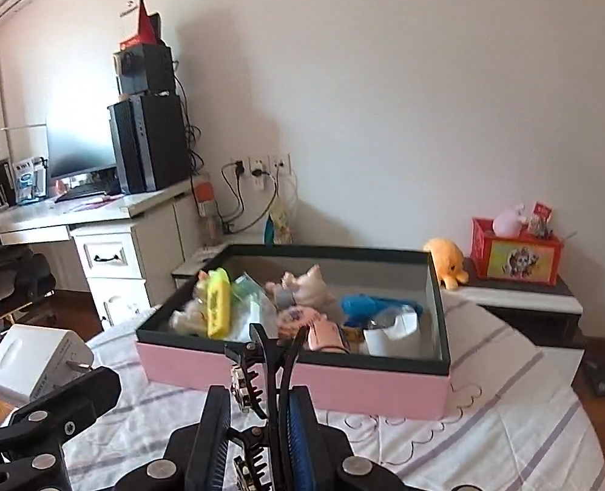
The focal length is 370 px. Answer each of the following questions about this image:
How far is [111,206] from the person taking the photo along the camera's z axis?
1.14 m

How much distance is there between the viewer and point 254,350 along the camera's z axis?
4.77 inches

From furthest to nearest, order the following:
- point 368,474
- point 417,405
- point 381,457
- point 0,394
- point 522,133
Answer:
point 522,133 → point 417,405 → point 381,457 → point 0,394 → point 368,474

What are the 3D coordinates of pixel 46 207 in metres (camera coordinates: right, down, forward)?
(-1.222, -0.235, 1.507)

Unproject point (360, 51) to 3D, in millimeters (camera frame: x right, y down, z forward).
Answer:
(233, -735, 1268)

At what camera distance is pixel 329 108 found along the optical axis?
1.37m

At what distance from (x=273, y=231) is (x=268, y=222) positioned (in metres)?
0.05

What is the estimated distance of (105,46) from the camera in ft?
4.82

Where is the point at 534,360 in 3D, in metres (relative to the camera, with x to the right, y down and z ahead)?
(0.244, 0.106, 0.320)

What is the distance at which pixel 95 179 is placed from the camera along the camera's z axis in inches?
63.20

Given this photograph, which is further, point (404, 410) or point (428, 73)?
point (428, 73)

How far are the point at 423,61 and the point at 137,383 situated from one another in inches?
53.98

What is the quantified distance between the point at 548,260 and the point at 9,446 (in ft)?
4.67

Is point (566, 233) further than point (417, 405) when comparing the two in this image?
Yes

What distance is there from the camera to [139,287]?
1.18 meters

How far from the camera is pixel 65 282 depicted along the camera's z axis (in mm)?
2085

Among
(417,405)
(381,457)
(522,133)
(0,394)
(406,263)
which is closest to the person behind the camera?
(0,394)

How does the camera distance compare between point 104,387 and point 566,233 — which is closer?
point 104,387

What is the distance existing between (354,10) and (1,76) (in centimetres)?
215.5

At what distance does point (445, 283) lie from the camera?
1146 mm

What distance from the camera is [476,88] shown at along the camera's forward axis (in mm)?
1204

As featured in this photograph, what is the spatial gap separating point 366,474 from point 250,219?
152.1 cm

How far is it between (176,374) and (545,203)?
4.817ft
